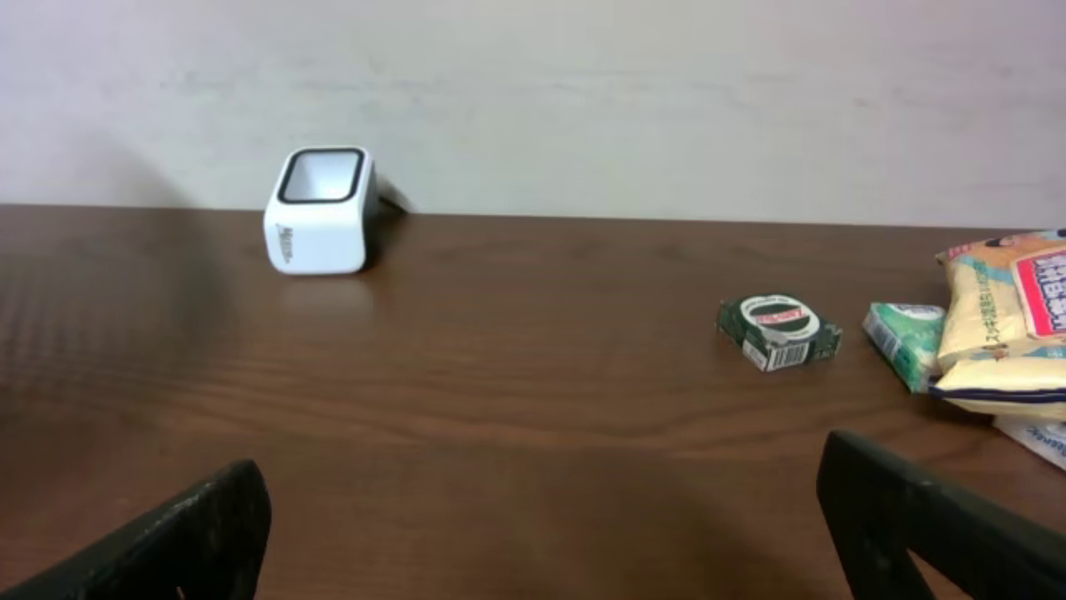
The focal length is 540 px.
How wide is the small green box seen at <783, 335>, so I know how far to open the claw?
[A] 13.1 centimeters [B] 9.3 centimeters [C] 6.6 centimeters
-> [C]
Would you say the green packet seen at <901, 325> or the yellow snack bag is farther from the camera?
[A] the yellow snack bag [B] the green packet
-> [B]
